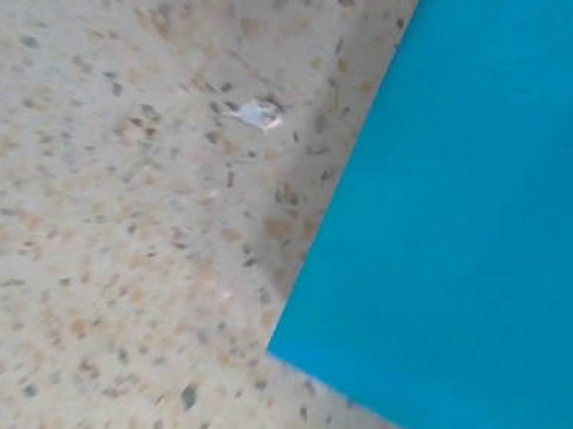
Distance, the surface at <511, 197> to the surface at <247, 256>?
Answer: Approx. 4.8cm
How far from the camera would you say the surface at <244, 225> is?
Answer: Approx. 11.4cm
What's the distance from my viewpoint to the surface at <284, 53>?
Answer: Approx. 11.0cm
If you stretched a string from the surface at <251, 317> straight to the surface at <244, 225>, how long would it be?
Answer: Approx. 1.8cm
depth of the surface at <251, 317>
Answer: Approx. 11.4cm
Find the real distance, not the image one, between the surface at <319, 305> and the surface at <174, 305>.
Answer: Approx. 3.3cm
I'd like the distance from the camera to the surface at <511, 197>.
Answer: Approx. 9.5cm
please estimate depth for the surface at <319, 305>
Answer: Approx. 10.7cm
